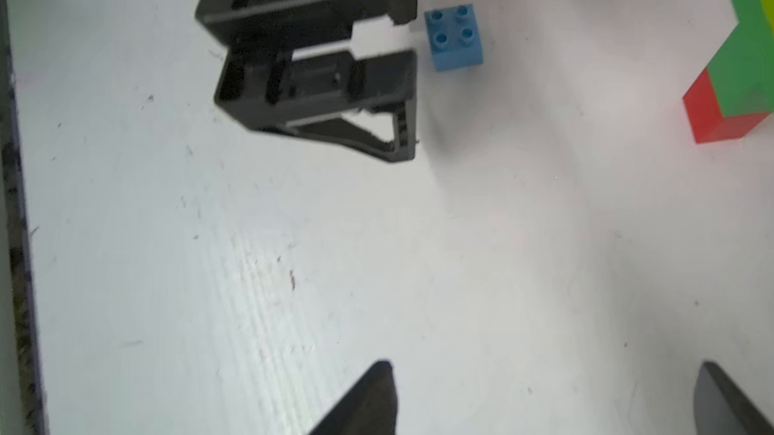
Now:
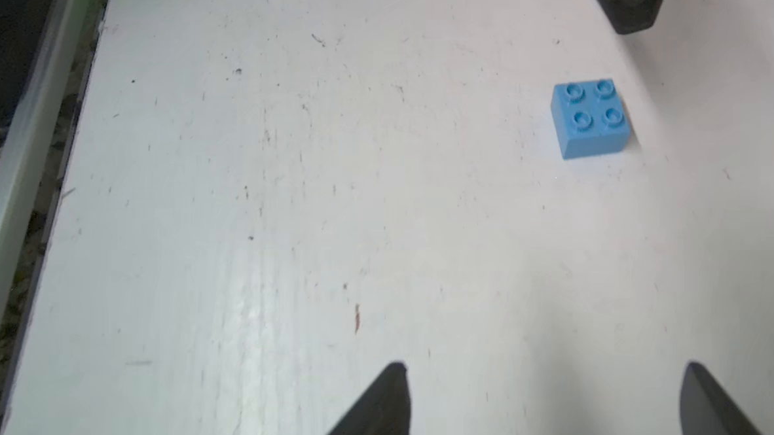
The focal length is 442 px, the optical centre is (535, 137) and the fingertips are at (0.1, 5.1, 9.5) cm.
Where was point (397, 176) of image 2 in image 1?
[306, 164]
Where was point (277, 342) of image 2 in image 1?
[234, 308]
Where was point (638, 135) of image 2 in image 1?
[496, 61]
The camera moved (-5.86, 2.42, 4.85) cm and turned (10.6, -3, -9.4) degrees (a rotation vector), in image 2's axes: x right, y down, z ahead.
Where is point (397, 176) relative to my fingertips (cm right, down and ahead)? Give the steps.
Same point in image 1: (306, 164)
Lens distortion: small
With the camera's turn undone = (306, 164) rotated by (-10.6, 3, 9.4) degrees = (322, 210)
Shift in x = 322 − 397 = -75 px
Pixels from centre = 322 − 535 = -213 px
Depth = (focal length × move right − pixels from centre × move ahead) ÷ shift = (442 × (-5.86) − (-213) × 4.85) ÷ (-75) = (-2590.12 − (-1033.05)) ÷ (-75) = -1557.07 ÷ (-75) = 20.8 cm
Right of the camera = (x − centre x) × depth ÷ focal length = (397 − 535) × 20.8 ÷ 442 = -6.5 cm
Down from the camera = (y − centre y) × depth ÷ focal length = (176 − 137) × 20.8 ÷ 442 = 1.8 cm
Offset = (right, down, depth) − fingertips = (-6.5, 1.8, 20.8) − (0.1, 5.1, 9.5) = (-6.6, -3.3, 11.3) cm
Between the fingers? no
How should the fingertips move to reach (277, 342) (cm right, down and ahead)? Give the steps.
Same point in image 1: (234, 308)
Lens distortion: small, but non-square pixels can throw off triangulation
Estimated depth ≈ 17.1 cm
Right of the camera ≈ -10.0 cm
Down from the camera ≈ 7.4 cm
Offset = (right, down, depth) − fingertips = (-10.0, 7.4, 17.1) − (0.1, 5.1, 9.5) = (-10.1, 2.3, 7.6) cm
Between the fingers? no
